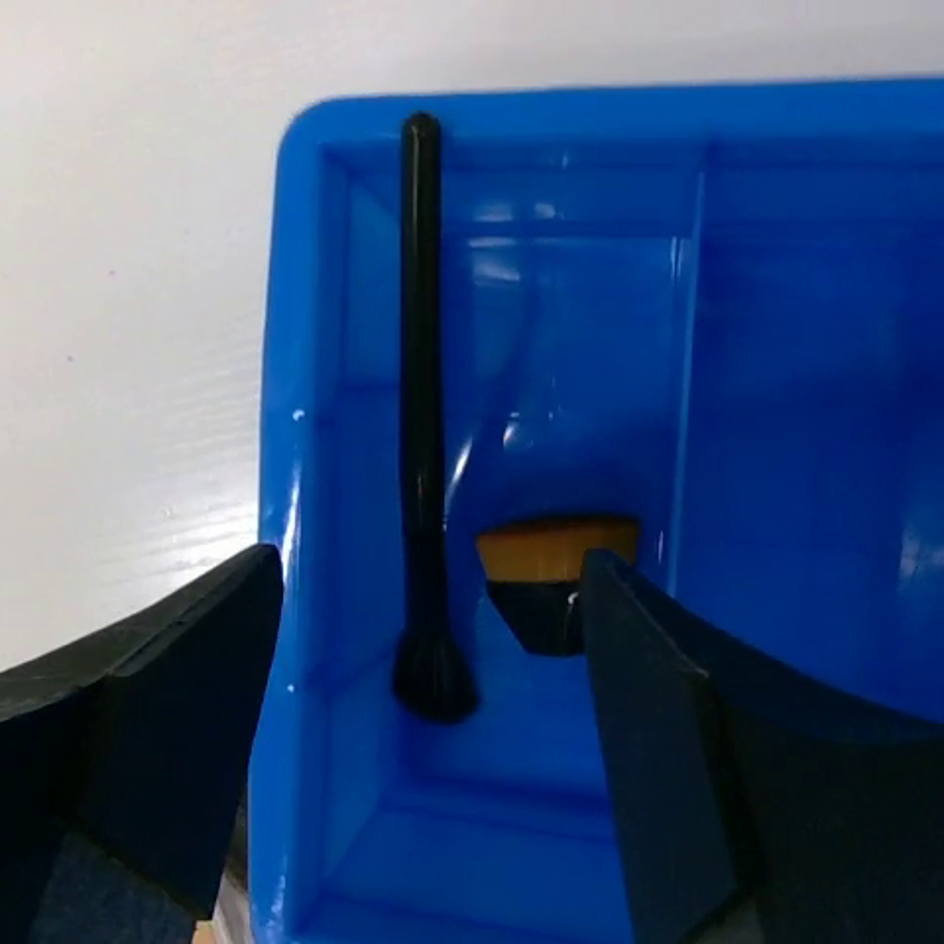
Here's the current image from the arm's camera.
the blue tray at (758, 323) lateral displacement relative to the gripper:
Right 9.3 centimeters.
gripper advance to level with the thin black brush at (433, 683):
1.9 centimeters.
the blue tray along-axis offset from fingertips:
9.6 centimeters.
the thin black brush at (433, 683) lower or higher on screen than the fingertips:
Lower.
